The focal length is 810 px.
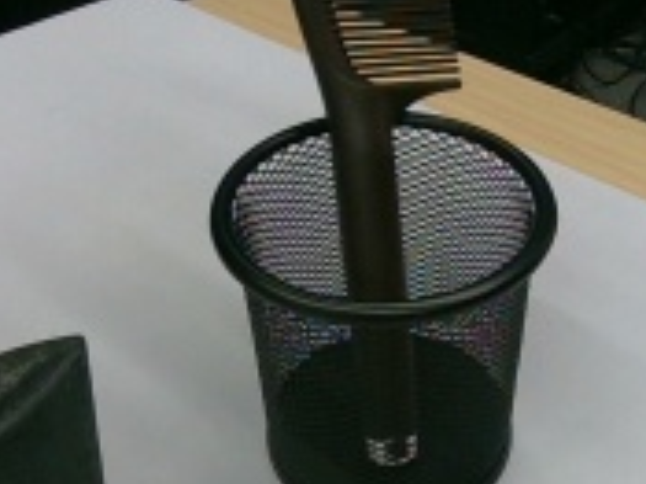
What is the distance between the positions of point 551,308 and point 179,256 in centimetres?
15.9

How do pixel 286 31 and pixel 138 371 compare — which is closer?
pixel 138 371

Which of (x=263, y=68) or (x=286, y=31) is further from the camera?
(x=286, y=31)

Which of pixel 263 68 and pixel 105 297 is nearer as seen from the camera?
pixel 105 297

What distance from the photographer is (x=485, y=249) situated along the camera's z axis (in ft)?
0.798

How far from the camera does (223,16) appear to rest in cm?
58.5

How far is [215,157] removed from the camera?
0.413 meters

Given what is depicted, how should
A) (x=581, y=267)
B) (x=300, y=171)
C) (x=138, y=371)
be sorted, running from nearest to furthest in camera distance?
(x=300, y=171) → (x=138, y=371) → (x=581, y=267)

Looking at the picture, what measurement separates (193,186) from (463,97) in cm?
18.3

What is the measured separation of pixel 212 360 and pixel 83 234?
10.2 cm

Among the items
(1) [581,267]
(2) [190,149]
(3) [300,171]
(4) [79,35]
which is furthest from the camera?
(4) [79,35]

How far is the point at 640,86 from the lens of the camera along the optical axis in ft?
5.662

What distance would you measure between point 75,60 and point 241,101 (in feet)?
0.372

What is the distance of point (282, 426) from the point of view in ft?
0.772

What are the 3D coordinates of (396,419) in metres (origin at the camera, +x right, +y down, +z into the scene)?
(0.020, 0.047, 0.208)

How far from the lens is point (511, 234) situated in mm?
225

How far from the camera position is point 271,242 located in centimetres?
23.9

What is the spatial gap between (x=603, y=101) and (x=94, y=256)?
1.535m

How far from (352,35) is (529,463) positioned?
0.486 ft

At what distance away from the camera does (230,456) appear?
10.58 inches

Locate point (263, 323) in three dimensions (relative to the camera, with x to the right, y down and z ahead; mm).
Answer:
(-14, 21, 205)

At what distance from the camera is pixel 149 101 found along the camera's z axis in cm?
45.9

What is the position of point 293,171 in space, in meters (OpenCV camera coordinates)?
(-0.008, -0.020, 0.240)
